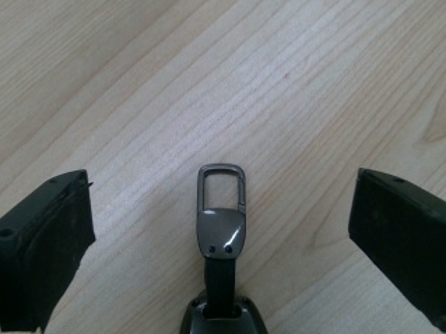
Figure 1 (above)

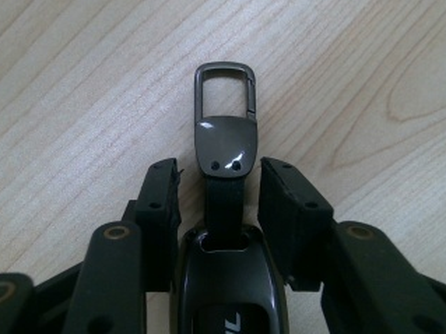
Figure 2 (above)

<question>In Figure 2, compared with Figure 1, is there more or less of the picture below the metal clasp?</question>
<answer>more</answer>
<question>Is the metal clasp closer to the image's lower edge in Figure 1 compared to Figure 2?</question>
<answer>yes</answer>
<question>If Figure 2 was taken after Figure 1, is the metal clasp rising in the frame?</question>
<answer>yes</answer>
